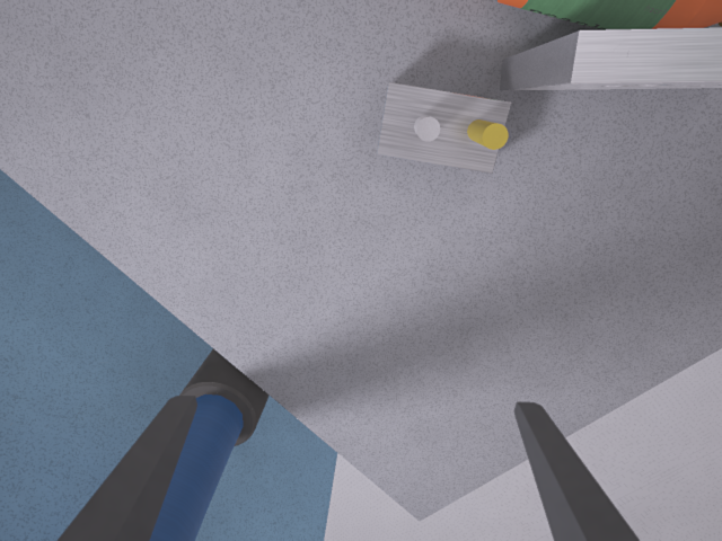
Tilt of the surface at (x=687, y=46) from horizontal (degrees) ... 0
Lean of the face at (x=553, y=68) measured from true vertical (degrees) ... 0
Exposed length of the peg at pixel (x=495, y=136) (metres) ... 0.055
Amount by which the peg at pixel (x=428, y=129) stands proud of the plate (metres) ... 0.034
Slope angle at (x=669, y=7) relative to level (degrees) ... 37
